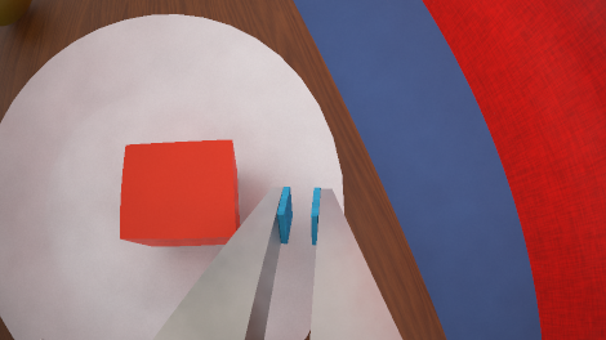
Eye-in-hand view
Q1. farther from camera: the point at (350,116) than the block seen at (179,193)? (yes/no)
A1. yes

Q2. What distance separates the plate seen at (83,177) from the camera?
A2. 11.3 cm

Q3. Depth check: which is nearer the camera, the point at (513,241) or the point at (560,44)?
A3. the point at (513,241)

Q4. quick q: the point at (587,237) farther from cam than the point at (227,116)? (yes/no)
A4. yes

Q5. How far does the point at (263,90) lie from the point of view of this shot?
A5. 13.0 cm

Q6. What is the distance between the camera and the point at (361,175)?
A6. 14.3 cm

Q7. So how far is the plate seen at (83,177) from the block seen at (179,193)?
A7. 7.5 cm

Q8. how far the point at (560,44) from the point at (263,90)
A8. 45.2 cm

